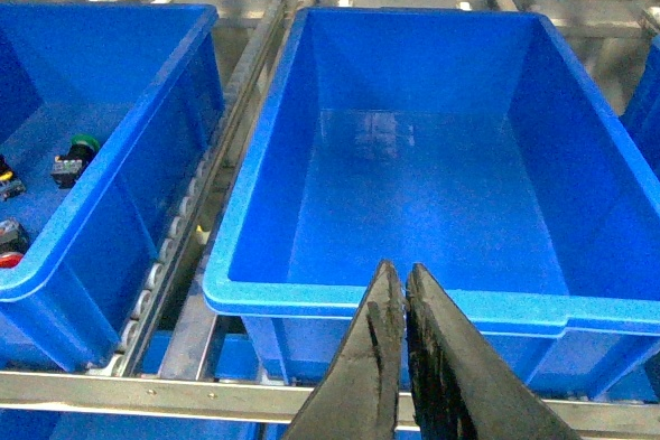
1. If I'm looking through this camera, how far away is the box at 448,299 in cm? Roughly is fine. Number only.
8
